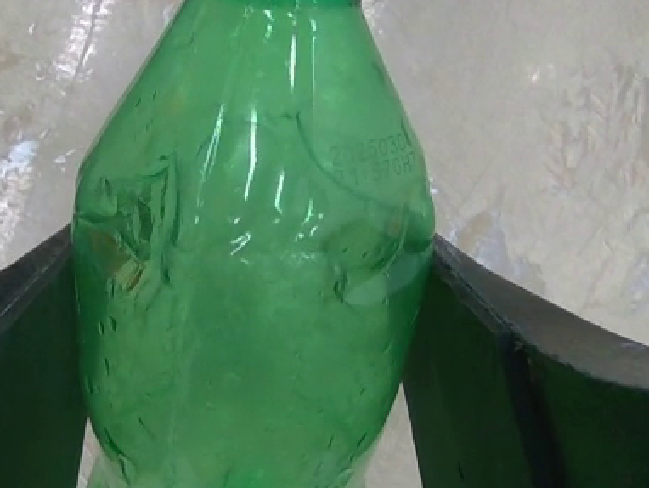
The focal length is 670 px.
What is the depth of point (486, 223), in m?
0.289
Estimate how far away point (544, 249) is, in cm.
29.1
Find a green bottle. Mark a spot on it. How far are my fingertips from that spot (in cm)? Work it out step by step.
Where the fingertips would meet: at (248, 232), depth: about 14.9 cm
Green bottle: at (253, 225), depth: about 9.2 cm
Ahead = object depth - fingertip depth = 9.2 - 14.9 = -5.7 cm
Right of the fingertips: about 0.1 cm
Down from the fingertips: about -0.8 cm
Distance = sqrt(ahead^2 + right^2 + down^2) = sqrt((-5.7)^2 + 0.1^2 + (-0.8)^2) = 5.8 cm
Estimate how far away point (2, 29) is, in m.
0.272
